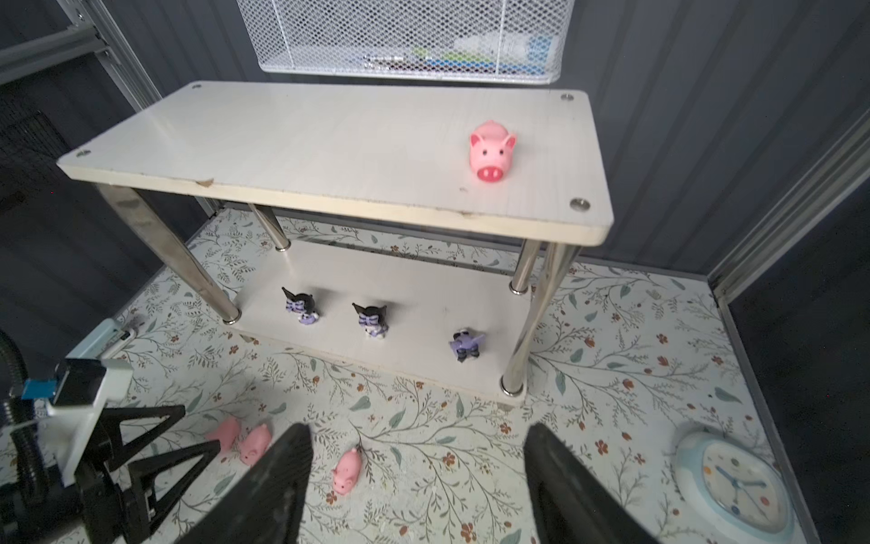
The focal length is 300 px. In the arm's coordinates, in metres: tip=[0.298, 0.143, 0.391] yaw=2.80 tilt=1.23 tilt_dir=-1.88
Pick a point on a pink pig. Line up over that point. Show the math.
Pink pig: pixel (494, 142)
Where the gripper would land: (439, 538)
Gap right in the picture ≈ 0.053 m
Gap up in the picture ≈ 0.173 m
Picture right, in the arm's axes = (cos(yaw), sin(yaw)) = (cos(2.80), sin(2.80)) = (-0.942, 0.335)
Picture up, in the arm's axes = (-sin(yaw), cos(yaw)) = (-0.335, -0.942)
Move = gap right × picture right + gap up × picture up = 0.053 × (-0.942, 0.335) + 0.173 × (-0.335, -0.942) = (-0.108, -0.145) m
Target = tip + move = (0.298, 0.143) + (-0.108, -0.145) = (0.190, -0.002) m
Length of the move = √((-0.108)² + (-0.145)²) = 0.181 m
Lined up already (within 0.02 m)? 0.181 ≥ 0.02, so no
